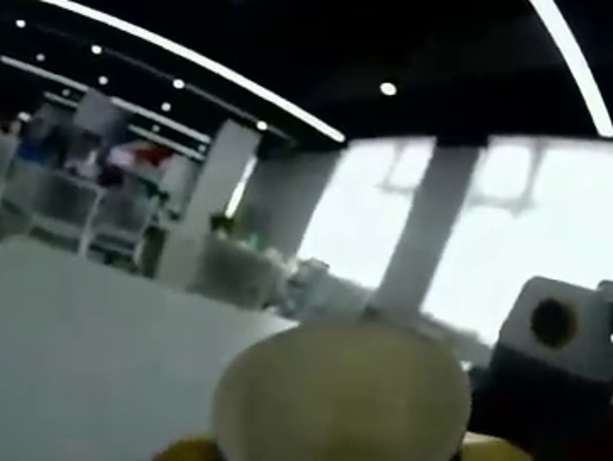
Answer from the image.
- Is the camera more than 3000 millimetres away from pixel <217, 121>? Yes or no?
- yes
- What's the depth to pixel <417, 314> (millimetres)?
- It's about 2859 millimetres away.
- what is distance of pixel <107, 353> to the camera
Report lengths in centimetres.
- Depth: 46.7 centimetres.
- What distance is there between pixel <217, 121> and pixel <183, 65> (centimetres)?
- About 163.5 centimetres.
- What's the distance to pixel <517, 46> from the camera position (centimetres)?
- It's roughly 225.6 centimetres from the lens.
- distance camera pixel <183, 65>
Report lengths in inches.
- Pixel <183, 65> sits about 178.4 inches away.
